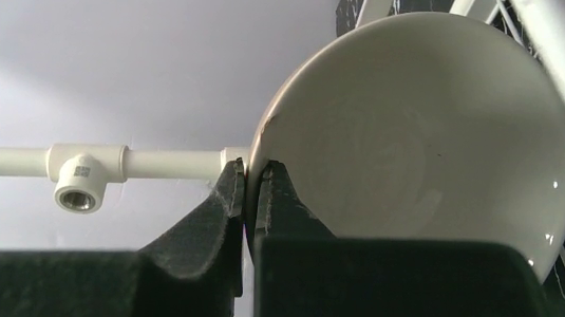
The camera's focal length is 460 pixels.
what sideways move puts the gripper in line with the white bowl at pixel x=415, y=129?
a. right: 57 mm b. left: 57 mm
a
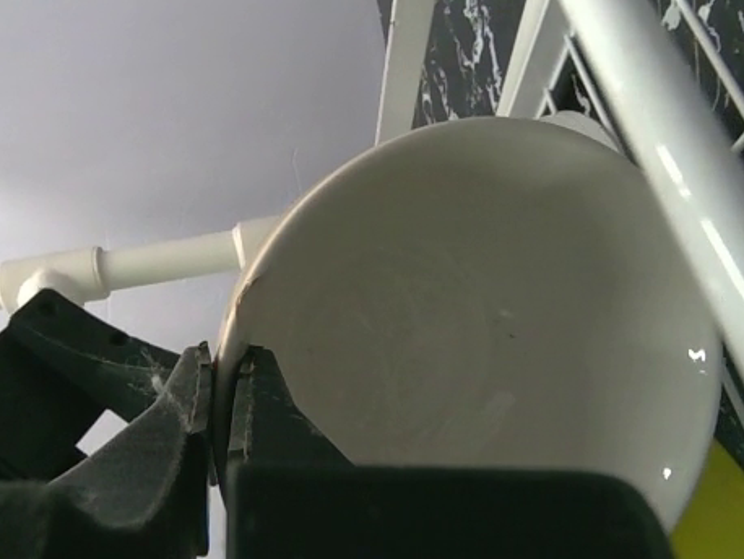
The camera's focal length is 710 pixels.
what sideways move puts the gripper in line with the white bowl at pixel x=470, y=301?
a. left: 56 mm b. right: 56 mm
b
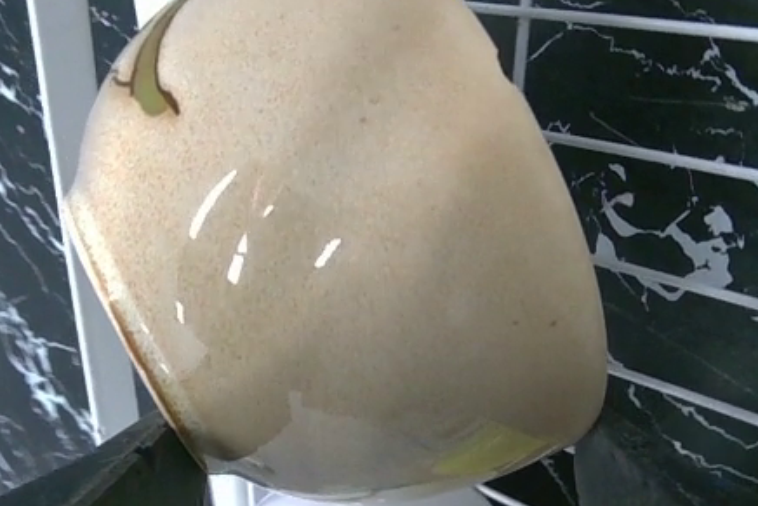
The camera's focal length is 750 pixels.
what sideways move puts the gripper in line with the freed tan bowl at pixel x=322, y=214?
left: 9 mm
